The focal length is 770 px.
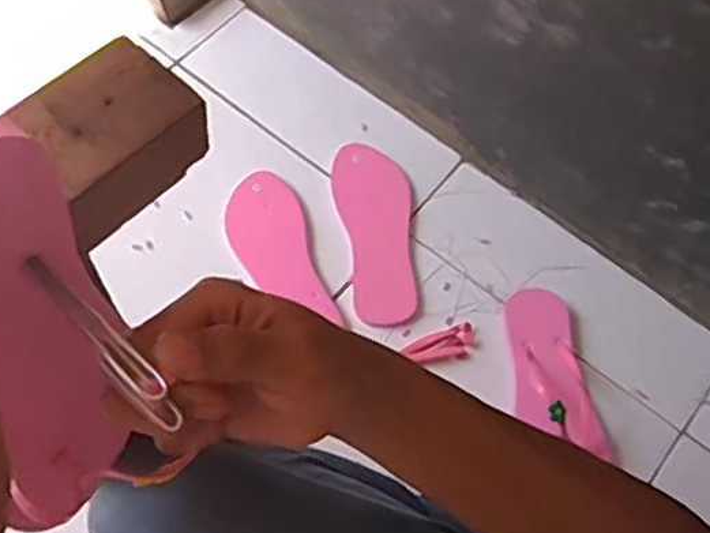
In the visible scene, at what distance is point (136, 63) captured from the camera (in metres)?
0.34

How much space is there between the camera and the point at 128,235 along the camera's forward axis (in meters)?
0.91

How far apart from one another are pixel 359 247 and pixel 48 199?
0.65m

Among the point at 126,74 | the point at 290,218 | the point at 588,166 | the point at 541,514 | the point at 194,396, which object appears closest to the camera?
the point at 194,396

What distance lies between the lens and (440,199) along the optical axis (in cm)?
95.2

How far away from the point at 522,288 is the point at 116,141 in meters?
0.65

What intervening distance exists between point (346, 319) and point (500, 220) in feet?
0.76

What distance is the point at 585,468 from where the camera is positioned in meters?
0.41

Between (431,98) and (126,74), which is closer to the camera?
(126,74)

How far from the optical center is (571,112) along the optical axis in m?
0.80

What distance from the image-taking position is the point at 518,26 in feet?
2.52

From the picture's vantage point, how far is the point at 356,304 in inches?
34.87

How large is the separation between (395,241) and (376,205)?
54mm

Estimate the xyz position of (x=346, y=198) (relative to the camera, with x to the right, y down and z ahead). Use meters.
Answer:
(-0.009, -0.085, 0.943)

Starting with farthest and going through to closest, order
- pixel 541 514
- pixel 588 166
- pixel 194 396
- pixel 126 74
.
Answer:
pixel 588 166, pixel 541 514, pixel 126 74, pixel 194 396

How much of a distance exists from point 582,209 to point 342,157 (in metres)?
0.30

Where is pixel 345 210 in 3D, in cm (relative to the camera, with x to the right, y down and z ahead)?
(-1.1, -7.0, 93.6)

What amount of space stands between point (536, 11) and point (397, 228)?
30.2 cm

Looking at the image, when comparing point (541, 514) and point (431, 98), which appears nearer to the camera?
point (541, 514)

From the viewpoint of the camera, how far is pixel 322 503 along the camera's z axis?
1.612ft

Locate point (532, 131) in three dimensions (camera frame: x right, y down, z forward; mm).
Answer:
(202, -155, 863)

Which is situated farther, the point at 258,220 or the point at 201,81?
the point at 201,81

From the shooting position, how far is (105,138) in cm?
31.7
